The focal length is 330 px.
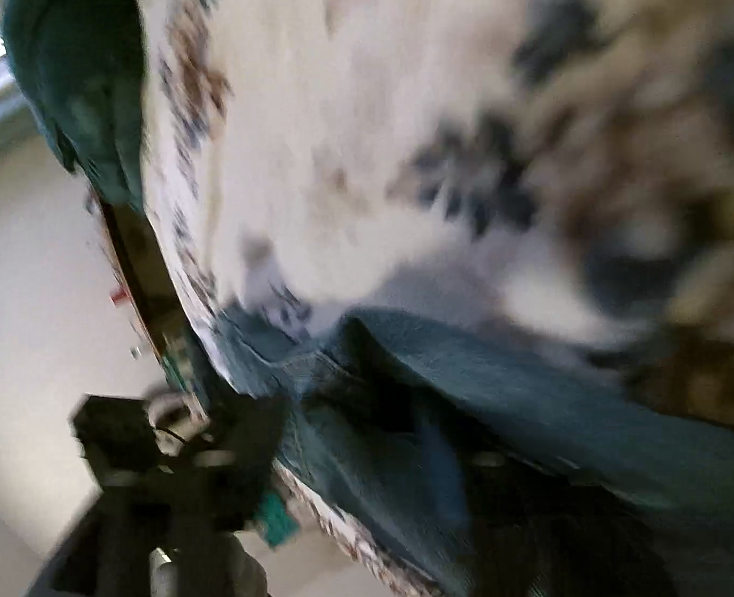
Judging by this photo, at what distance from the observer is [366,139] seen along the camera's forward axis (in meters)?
0.108

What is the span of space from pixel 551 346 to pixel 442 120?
70mm

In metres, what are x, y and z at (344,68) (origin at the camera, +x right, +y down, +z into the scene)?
(-0.007, -0.082, 0.097)

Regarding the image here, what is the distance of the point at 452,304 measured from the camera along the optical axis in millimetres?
108

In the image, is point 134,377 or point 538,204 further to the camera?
point 134,377

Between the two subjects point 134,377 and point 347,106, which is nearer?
point 347,106

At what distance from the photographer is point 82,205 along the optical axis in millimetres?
1284

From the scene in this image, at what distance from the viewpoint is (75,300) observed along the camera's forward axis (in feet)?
4.259

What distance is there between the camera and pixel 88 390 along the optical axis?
1.338m

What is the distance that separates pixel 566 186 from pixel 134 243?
74.53 inches

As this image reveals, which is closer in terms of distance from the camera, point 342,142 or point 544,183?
point 544,183

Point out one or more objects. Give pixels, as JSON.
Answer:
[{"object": "jeans", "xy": [515, 402]}, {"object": "dark green cloth", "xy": [81, 80]}, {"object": "pale floor", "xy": [6, 294]}]

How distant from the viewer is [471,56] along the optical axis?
0.065 metres

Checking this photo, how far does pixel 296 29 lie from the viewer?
0.102 m

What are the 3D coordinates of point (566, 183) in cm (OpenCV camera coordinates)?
(4.7, -2.7, 6.4)

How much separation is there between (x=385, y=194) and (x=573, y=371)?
0.274 feet

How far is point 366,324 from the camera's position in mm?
148

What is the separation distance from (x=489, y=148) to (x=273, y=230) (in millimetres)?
145
